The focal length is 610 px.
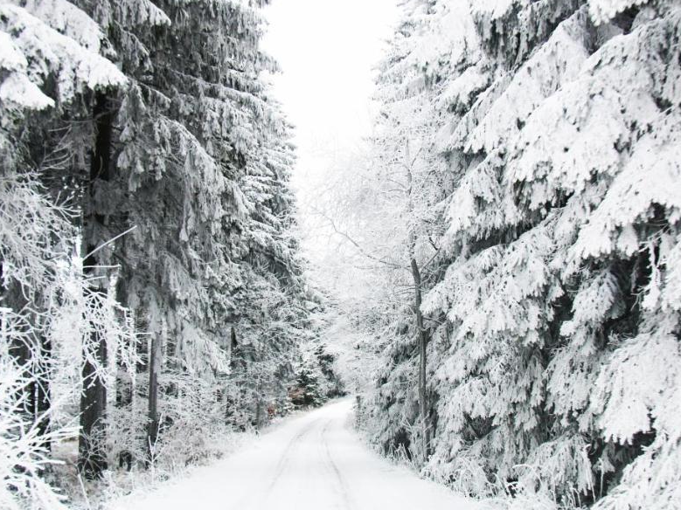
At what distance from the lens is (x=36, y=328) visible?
773 centimetres

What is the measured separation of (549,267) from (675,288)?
271 centimetres

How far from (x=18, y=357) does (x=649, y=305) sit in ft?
26.6

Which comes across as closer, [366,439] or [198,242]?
[198,242]

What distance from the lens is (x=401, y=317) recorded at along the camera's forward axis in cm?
1720

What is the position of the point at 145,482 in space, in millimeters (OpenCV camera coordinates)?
(-3887, 4532, 12331)

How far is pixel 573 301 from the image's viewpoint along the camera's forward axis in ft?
26.0

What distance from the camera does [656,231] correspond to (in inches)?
255

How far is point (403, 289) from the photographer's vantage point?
1700cm

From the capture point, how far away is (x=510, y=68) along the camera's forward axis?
33.3 ft

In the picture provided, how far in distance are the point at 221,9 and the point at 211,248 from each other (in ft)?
15.0

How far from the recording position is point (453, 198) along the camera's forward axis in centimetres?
1045

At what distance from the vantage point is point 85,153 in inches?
415

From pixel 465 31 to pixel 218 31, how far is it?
15.5 ft

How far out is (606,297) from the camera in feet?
24.1

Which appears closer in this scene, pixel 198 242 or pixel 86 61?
pixel 86 61

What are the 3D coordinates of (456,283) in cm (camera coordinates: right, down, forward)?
(220, 53, 1166)

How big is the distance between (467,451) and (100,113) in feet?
30.3

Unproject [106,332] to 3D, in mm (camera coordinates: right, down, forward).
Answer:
(-3137, 1032, 8228)

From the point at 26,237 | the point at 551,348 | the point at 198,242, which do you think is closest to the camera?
the point at 26,237

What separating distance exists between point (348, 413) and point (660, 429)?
1553 inches

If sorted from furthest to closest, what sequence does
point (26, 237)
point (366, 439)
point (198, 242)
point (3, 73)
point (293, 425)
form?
point (293, 425)
point (366, 439)
point (198, 242)
point (26, 237)
point (3, 73)

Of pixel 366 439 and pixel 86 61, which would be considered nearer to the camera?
pixel 86 61
